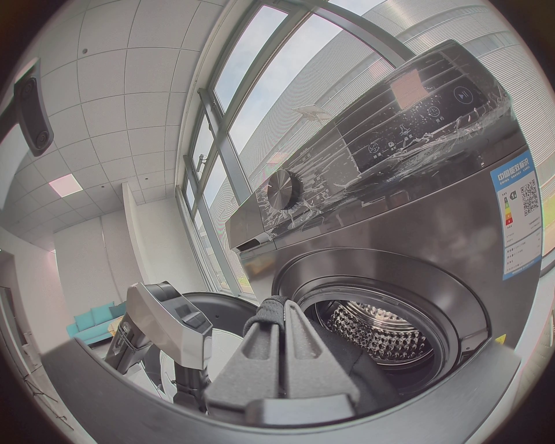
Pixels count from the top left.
Query: From the camera's point of view, which is nearer: the spot at pixel <399, 151> or the spot at pixel <221, 335>?
Result: The spot at pixel <399, 151>
Query: what's the real distance the spot at pixel <204, 142> to the spot at pixel <293, 182>
Use meters.
Result: 2.47m
Query: What depth does the camera see the spot at pixel <231, 114> at in meters?
Result: 1.33m
Query: Is the spot at pixel <214, 211> more than 0.98m from where the picture was taken? Yes or no?
Result: Yes
Query: What distance separates the spot at pixel <293, 182> from the camera in meters?
Result: 0.21m
Query: Measure the straight-line distance from the spot at pixel <221, 335> to the spot at pixel <214, 211>. Use meters.
Result: 2.34m
Query: distance from camera to the spot at pixel <204, 142> in meters?
Result: 2.04m
Query: Compute the depth of the spot at pixel <174, 273> in camera coordinates. Use meters.
Result: 3.08m
